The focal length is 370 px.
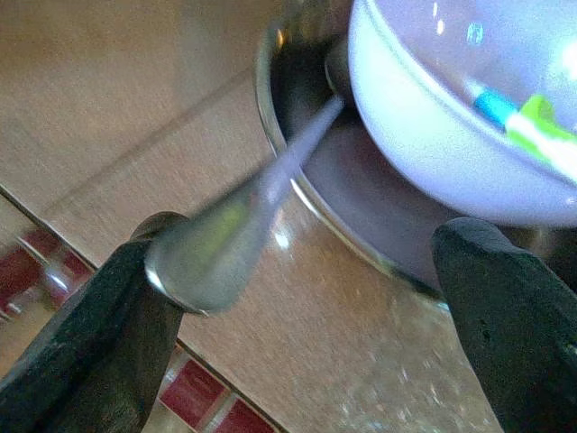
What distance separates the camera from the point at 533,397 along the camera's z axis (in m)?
0.061

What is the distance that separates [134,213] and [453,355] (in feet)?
0.447

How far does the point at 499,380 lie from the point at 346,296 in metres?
0.076

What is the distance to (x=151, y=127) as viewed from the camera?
0.158 metres

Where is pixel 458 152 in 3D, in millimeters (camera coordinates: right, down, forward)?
(45, -18, 99)

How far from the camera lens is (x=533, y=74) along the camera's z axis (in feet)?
0.554

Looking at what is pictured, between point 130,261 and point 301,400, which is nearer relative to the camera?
point 130,261

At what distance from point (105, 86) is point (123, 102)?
0.012 m

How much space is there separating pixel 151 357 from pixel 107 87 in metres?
0.139

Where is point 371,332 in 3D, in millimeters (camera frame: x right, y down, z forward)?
(30, 44, 139)

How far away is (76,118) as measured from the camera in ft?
0.496

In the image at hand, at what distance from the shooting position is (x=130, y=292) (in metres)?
0.062

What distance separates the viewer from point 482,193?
0.104 meters

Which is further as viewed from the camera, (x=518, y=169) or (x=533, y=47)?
(x=533, y=47)

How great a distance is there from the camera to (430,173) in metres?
0.111

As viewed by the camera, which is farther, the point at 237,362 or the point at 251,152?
the point at 251,152

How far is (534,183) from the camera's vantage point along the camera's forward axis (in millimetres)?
95
